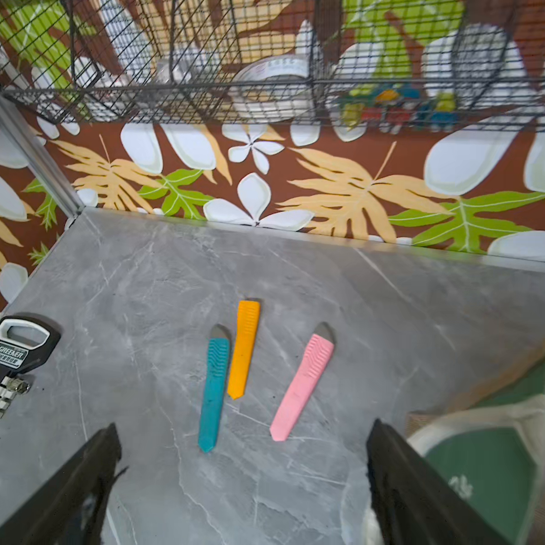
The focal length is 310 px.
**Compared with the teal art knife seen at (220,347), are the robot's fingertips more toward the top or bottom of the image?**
Bottom.

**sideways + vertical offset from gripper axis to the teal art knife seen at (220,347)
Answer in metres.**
Left 0.025 m / down 0.209 m.

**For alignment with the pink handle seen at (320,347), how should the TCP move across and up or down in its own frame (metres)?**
Right 0.117 m / down 0.191 m.

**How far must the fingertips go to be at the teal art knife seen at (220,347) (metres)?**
0.365 m.

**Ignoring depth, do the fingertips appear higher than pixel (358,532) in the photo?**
Yes.

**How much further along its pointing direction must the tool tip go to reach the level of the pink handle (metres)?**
0.278 m.

